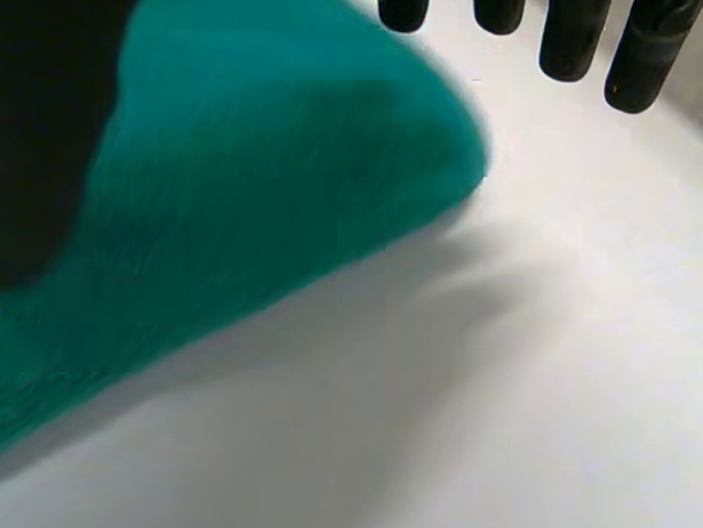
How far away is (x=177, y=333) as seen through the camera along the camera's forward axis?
161 millimetres

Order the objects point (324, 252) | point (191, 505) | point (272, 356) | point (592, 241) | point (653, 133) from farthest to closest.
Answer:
point (653, 133) > point (592, 241) > point (324, 252) > point (272, 356) > point (191, 505)

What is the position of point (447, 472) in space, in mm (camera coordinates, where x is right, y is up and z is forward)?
(25, -55, 159)

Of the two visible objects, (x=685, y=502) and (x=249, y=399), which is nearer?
(x=249, y=399)

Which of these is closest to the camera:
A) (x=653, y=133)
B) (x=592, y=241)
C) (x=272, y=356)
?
(x=272, y=356)

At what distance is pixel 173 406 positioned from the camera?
145 mm

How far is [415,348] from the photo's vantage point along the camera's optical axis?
18.7 centimetres

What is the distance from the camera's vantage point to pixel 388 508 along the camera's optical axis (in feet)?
0.478

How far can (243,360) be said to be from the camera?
16.1 centimetres

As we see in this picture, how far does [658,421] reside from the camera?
21.0 cm

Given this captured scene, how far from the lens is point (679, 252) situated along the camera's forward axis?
0.319m

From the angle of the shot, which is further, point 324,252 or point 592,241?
point 592,241

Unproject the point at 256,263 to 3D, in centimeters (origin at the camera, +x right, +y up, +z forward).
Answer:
(-2.9, 0.0, 18.7)

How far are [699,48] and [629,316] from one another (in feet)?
1.442

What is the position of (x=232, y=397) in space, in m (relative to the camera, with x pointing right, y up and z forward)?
(-0.029, -0.033, 0.152)

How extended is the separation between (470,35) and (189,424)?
38.2 centimetres

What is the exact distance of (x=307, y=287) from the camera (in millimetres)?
186

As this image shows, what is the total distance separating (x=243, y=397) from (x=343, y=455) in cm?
2.9

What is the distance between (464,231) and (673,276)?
5.10 inches

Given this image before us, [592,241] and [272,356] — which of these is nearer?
[272,356]

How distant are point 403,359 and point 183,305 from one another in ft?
0.215

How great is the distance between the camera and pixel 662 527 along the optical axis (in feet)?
0.578

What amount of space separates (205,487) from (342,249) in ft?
0.311
